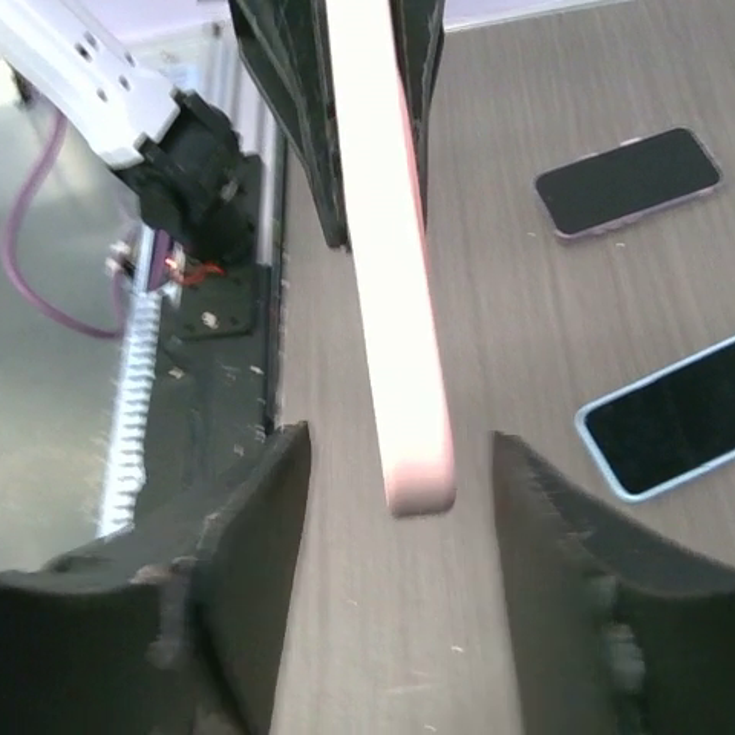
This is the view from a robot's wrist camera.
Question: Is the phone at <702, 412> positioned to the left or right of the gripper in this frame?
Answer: right

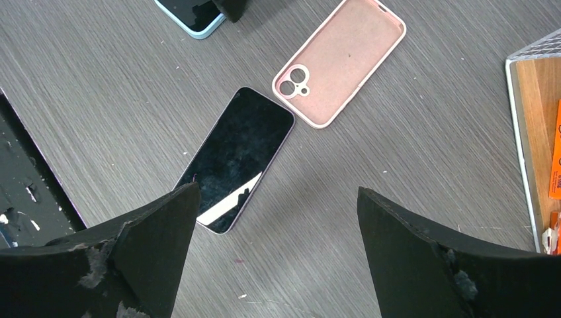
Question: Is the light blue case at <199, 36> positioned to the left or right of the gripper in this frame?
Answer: left

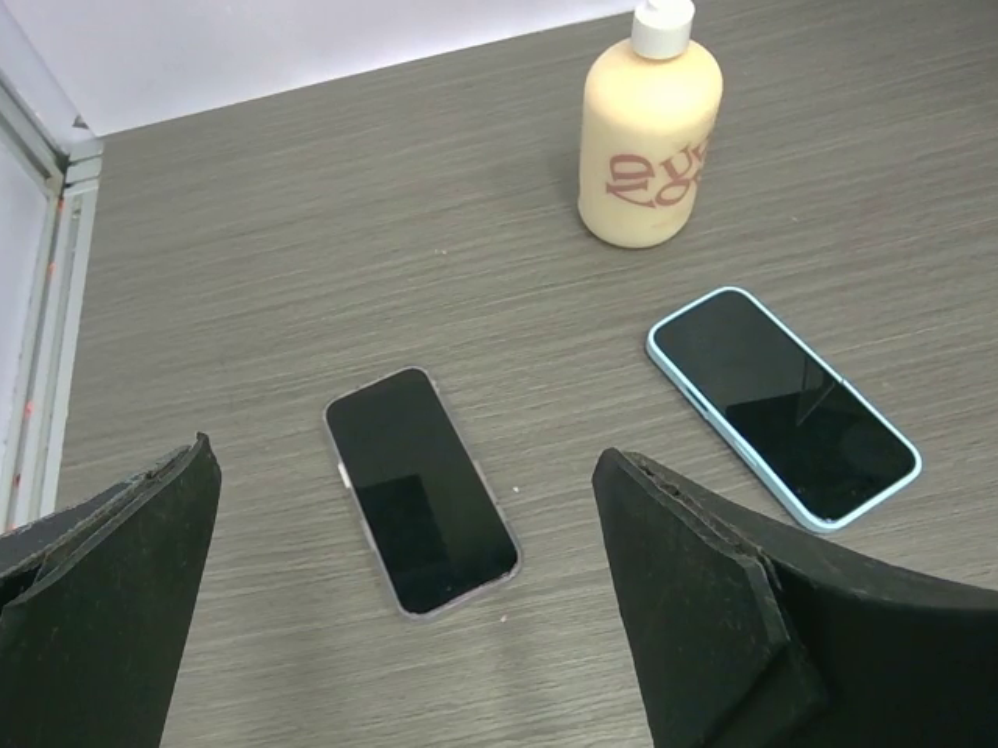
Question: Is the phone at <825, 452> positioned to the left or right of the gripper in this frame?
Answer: right

